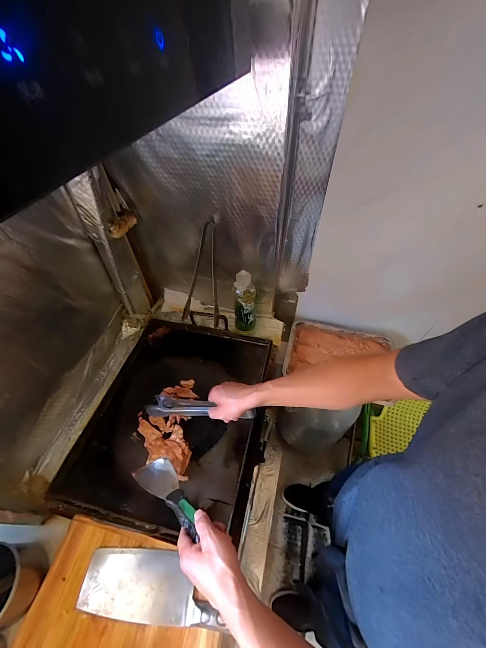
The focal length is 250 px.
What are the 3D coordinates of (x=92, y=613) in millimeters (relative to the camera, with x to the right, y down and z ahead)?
(-262, 504, 441)

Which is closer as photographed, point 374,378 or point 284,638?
point 284,638

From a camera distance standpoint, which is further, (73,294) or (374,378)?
(73,294)

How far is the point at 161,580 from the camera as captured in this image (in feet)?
1.504

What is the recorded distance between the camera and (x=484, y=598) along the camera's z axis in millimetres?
186

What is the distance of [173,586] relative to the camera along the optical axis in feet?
1.485

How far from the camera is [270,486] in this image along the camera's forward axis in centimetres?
124.4

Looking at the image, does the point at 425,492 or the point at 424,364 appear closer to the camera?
the point at 425,492

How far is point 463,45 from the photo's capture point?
37.6cm

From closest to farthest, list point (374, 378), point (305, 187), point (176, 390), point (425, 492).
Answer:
point (425, 492) → point (374, 378) → point (305, 187) → point (176, 390)

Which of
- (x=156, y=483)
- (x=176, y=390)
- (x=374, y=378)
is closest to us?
(x=374, y=378)

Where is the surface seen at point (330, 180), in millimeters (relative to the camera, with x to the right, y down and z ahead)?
(208, -339, 601)

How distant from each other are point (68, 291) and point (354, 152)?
731 millimetres

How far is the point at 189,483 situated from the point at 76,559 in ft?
0.774

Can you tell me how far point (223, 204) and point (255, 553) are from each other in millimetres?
1371

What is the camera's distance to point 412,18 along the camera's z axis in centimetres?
28.2

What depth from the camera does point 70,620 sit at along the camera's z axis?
0.440 meters

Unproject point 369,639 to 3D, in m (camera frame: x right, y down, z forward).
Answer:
(0.144, 0.359, 0.288)

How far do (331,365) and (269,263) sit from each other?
0.378 metres

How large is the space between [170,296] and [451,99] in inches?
34.23

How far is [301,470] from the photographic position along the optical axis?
4.185 feet

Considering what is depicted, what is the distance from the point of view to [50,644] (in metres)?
0.423

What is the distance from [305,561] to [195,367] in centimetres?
101.7
